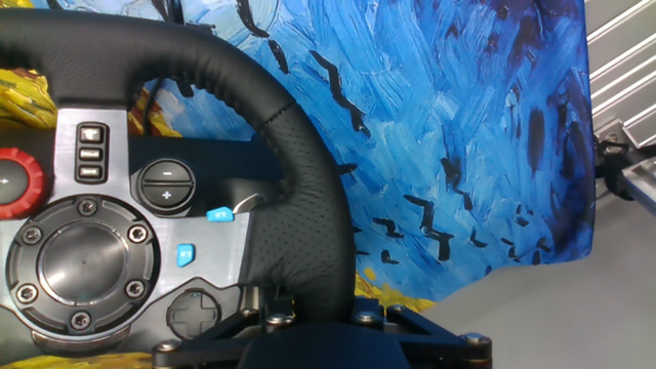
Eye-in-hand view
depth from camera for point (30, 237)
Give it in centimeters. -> 22.5 centimeters or so.
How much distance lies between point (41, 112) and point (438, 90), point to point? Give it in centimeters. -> About 31.0 centimeters apart.
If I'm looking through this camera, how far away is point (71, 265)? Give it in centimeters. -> About 22.9 centimeters.
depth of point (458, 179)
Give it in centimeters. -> Looks like 46.8 centimeters.
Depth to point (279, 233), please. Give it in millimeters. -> About 249 millimeters from the camera.
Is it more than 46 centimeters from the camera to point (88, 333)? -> No
